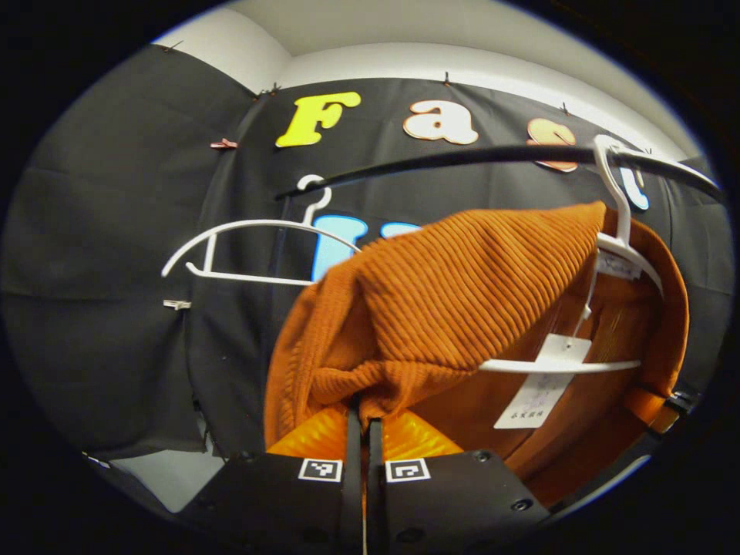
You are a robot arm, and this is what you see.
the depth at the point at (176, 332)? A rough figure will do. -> 72 cm.
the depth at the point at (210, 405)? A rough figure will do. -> 75 cm.
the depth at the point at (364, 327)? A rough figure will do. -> 11 cm.
